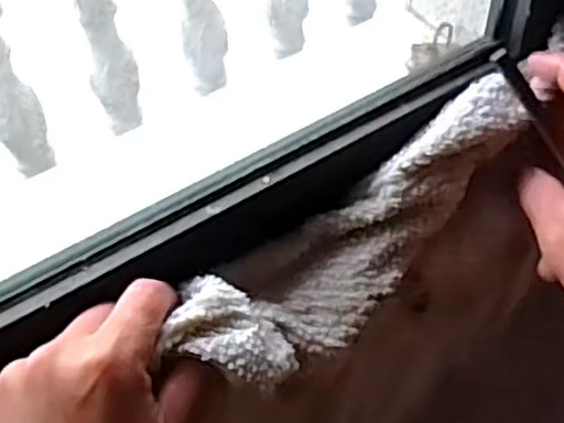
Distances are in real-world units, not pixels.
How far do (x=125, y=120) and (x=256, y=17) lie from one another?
332 millimetres

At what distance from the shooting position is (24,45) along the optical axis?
52.06 inches

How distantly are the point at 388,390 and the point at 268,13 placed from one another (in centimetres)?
123.3

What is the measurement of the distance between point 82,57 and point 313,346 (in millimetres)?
1160

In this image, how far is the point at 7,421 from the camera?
28.0 centimetres

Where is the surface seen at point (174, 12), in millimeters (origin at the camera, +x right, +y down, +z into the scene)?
(-199, -369, 1447)

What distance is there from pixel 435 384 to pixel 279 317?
0.184m

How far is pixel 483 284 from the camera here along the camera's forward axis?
1.305 feet

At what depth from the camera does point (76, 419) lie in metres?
0.271

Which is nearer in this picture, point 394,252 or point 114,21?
point 394,252

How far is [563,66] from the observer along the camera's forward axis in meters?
0.353

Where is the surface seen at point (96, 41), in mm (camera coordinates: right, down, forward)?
(-329, -302, 1383)

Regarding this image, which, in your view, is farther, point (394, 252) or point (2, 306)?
point (394, 252)

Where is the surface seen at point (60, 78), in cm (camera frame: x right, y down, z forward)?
(-39.7, -23.7, 139.4)

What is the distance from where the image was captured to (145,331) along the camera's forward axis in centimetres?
29.2

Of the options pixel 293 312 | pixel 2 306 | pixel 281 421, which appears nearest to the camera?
pixel 2 306

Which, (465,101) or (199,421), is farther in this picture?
(465,101)

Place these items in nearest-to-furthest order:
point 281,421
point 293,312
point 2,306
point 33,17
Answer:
point 2,306 < point 293,312 < point 281,421 < point 33,17

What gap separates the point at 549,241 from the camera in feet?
1.096

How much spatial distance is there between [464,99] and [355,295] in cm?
10.5

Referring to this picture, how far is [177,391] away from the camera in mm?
299

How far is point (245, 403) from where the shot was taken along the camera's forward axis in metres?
0.335

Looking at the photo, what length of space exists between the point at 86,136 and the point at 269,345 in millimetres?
1254
